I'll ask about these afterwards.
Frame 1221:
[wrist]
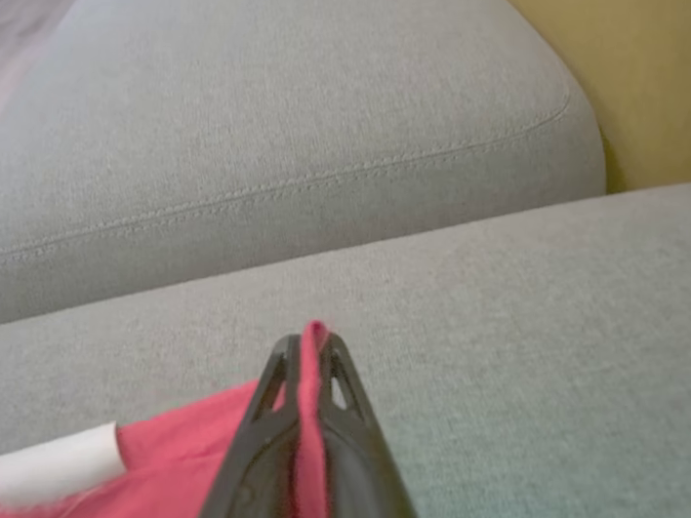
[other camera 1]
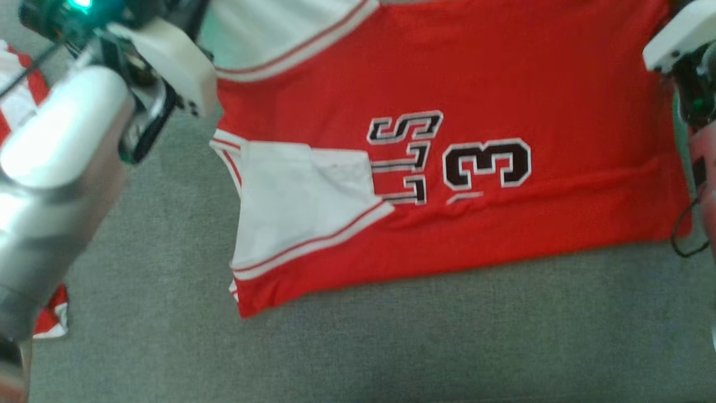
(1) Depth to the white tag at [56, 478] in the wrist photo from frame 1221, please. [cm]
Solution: 12.9
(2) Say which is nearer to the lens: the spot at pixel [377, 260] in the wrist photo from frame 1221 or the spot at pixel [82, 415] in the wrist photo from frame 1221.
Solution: spot at pixel [82, 415] in the wrist photo from frame 1221
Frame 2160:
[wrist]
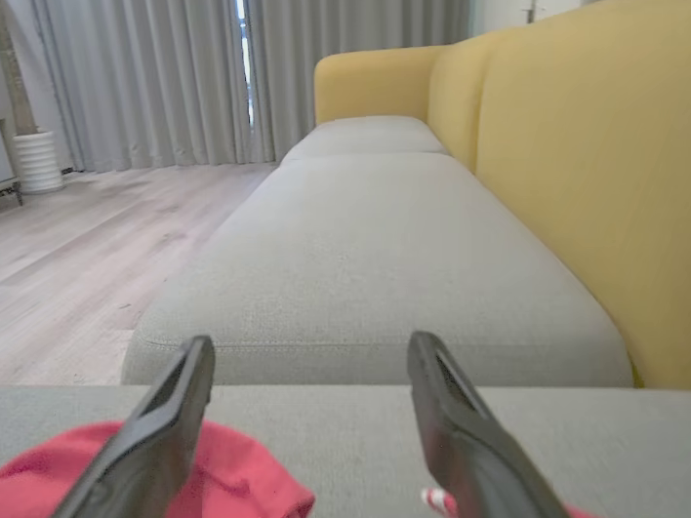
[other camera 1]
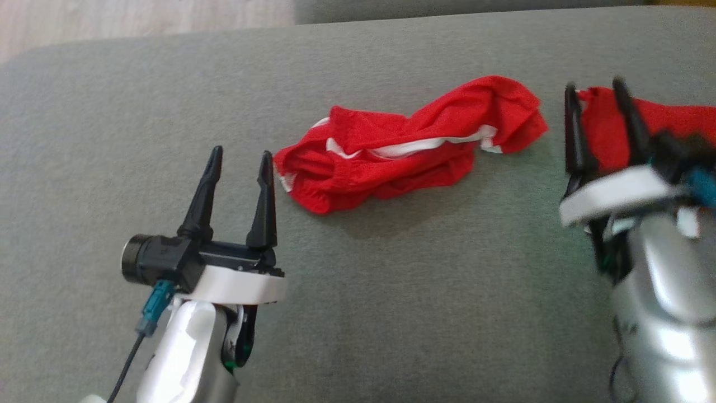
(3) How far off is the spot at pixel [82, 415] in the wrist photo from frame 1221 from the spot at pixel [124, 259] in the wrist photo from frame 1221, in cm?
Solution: 19.1
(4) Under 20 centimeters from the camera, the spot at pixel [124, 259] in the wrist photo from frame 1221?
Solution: No
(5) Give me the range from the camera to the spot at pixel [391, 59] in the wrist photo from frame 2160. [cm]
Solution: 254.9
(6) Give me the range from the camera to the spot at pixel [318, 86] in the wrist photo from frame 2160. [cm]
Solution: 268.4
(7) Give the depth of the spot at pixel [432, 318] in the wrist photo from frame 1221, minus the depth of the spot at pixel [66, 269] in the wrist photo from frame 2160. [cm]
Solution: -145.8
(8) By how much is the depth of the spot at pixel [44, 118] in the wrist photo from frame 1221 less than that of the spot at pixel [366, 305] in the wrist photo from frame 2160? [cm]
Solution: 10.9
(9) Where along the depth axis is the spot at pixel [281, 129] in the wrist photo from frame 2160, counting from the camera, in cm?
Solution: 352.8
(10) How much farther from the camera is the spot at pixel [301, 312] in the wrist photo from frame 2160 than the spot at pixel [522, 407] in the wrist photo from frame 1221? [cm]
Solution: 36.0
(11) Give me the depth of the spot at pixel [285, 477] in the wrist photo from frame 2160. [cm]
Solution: 17.9
